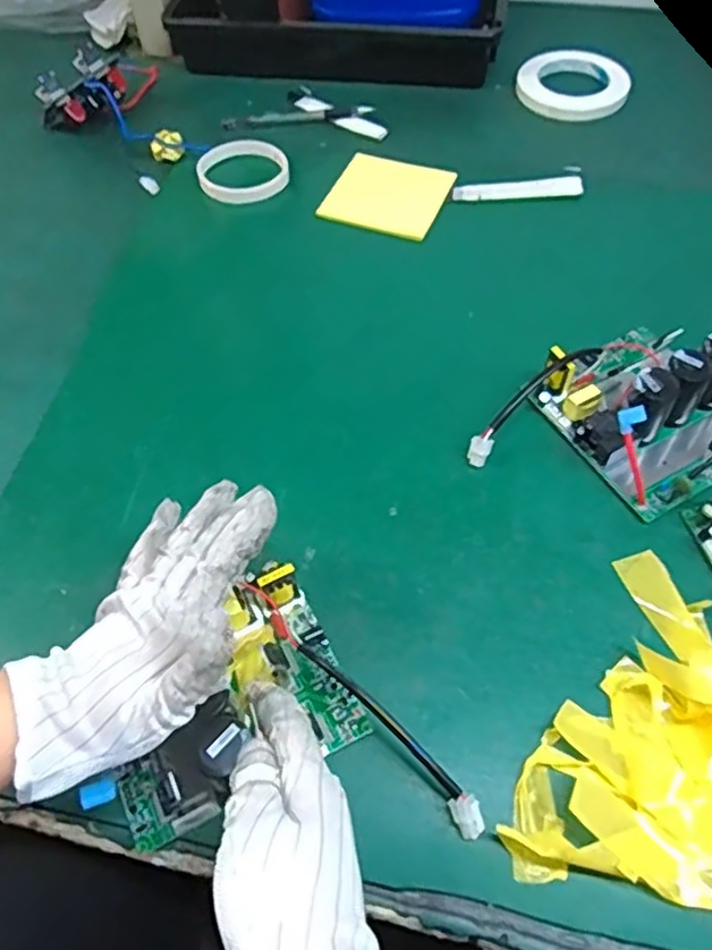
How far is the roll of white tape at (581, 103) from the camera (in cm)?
78.6
